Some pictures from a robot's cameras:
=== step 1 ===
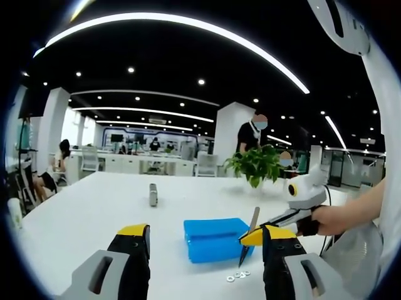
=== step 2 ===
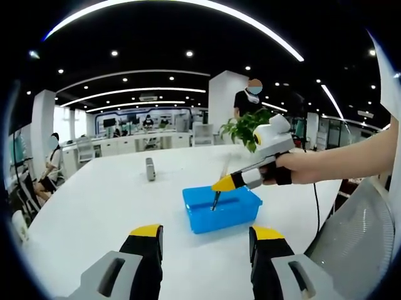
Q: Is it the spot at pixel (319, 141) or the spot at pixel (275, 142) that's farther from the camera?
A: the spot at pixel (319, 141)
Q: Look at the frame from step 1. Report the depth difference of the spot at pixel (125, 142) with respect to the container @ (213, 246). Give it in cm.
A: 445.0 cm
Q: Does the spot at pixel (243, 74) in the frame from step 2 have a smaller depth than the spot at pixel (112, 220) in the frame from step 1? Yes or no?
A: no
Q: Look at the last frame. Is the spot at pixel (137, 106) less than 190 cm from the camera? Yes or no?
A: no
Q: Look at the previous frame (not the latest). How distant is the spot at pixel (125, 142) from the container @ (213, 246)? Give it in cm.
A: 571.6 cm
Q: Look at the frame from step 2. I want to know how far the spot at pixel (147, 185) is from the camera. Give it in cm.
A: 45.3 cm
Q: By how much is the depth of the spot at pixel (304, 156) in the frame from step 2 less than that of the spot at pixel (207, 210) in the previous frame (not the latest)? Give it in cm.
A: 33.2 cm
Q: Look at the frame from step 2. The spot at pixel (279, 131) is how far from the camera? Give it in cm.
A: 21.4 cm
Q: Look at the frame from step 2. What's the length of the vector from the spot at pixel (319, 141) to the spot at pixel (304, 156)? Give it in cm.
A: 579.0 cm
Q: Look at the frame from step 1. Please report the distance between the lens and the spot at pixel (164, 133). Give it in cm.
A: 498.2 cm
